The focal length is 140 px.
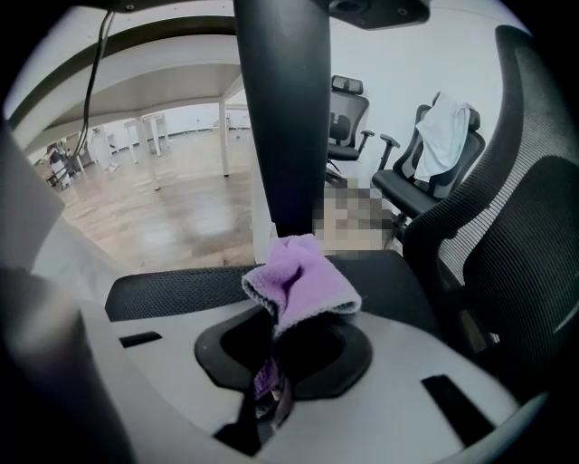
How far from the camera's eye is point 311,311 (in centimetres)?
7.2

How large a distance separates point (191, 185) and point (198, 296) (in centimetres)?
136.8

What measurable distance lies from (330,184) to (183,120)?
4.706 meters

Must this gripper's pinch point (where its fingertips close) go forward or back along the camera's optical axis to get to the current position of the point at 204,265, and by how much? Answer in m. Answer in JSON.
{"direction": "forward", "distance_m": 0.499}

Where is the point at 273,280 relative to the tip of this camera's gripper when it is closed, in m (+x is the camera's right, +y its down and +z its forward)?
(-0.004, -0.019, -0.017)

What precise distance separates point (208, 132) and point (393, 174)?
444.8 centimetres

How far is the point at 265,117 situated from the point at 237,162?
1779 millimetres

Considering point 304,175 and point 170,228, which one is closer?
point 304,175

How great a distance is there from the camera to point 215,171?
1310 millimetres

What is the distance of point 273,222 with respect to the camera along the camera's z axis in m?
0.143

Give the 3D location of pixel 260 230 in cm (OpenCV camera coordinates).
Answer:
(-10.6, 0.2, 47.1)

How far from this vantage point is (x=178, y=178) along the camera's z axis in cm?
114.8

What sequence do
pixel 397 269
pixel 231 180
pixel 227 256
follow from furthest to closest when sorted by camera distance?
pixel 231 180
pixel 227 256
pixel 397 269

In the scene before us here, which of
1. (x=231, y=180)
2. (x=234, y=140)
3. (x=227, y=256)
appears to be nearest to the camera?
(x=227, y=256)

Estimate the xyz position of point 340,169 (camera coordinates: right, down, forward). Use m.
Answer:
(0.587, -0.712, 1.468)

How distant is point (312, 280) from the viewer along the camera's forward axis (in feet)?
0.294

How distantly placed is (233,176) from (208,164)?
1.723ft

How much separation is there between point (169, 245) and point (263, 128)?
2.905 ft

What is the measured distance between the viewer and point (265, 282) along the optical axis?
8.6cm

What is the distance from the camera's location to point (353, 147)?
3.816 feet

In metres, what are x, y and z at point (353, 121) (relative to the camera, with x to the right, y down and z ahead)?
(0.598, -1.026, 1.031)

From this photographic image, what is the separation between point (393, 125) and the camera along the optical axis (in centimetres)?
81.9

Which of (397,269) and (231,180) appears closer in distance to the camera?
(397,269)

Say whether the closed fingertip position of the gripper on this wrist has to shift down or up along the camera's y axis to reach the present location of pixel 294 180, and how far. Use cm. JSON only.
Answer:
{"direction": "up", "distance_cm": 9.3}

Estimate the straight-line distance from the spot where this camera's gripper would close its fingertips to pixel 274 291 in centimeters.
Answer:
2.4

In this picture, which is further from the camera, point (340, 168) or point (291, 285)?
point (340, 168)

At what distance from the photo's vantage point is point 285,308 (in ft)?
0.274
